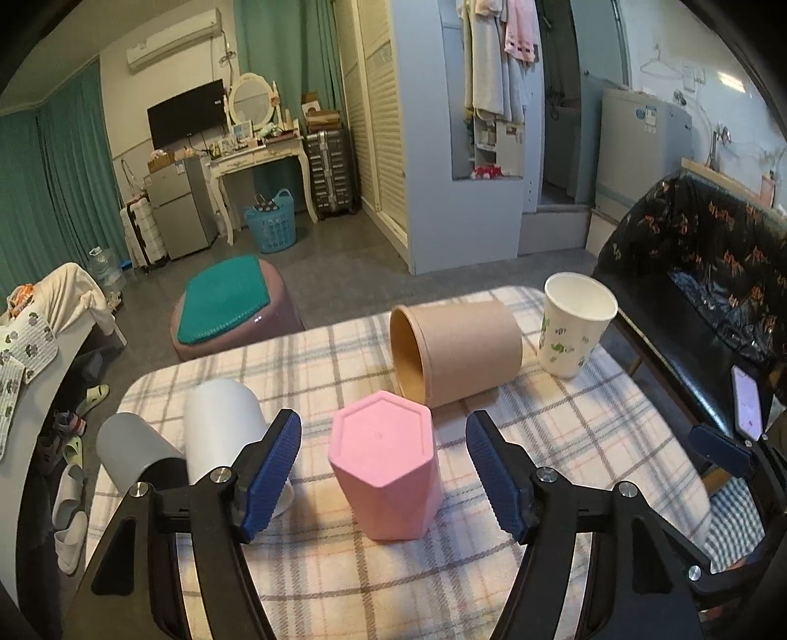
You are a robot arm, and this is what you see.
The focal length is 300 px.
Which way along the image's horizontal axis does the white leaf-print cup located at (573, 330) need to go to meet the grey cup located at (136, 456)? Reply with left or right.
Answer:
left
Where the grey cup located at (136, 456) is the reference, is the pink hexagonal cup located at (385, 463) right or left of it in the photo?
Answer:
right
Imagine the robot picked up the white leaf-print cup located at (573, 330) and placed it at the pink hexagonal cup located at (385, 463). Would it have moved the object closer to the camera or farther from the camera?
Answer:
closer
